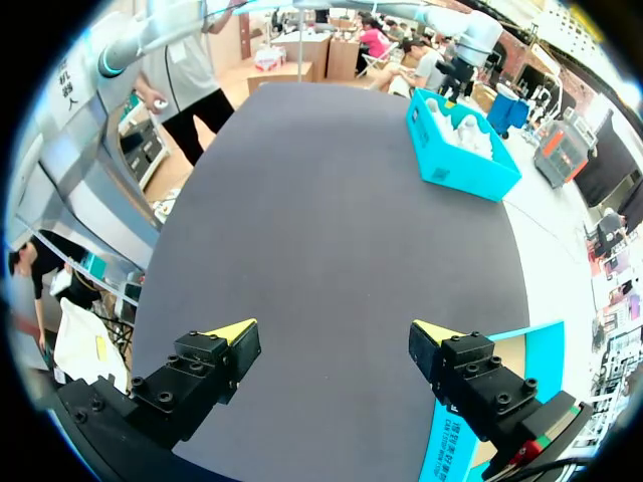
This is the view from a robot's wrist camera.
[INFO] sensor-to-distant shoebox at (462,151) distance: 15.9 inches.
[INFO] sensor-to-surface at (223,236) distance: 15.8 inches.
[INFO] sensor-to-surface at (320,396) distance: 11.5 inches.
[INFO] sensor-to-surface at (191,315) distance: 12.7 inches.
